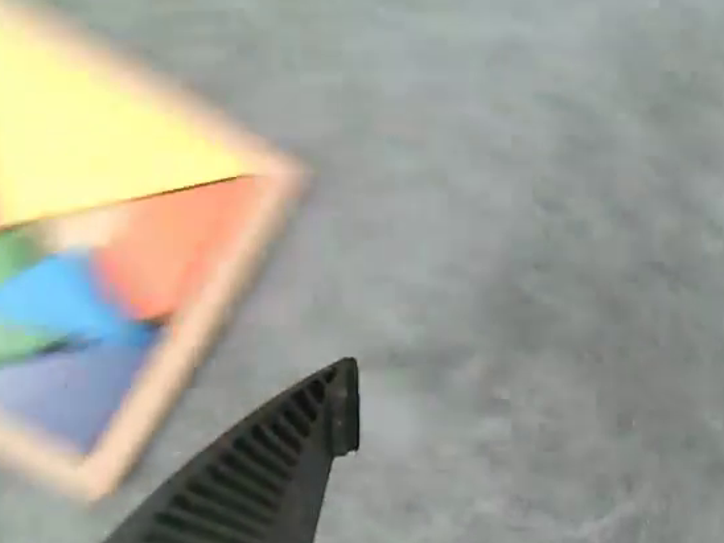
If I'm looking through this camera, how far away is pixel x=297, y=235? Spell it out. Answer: One hundred ninety-five millimetres.
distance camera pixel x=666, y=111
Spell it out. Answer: Two hundred eight millimetres.
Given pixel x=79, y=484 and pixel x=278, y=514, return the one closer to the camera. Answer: Pixel x=278, y=514.
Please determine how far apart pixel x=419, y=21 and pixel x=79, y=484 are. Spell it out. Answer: One hundred eighty-three millimetres.
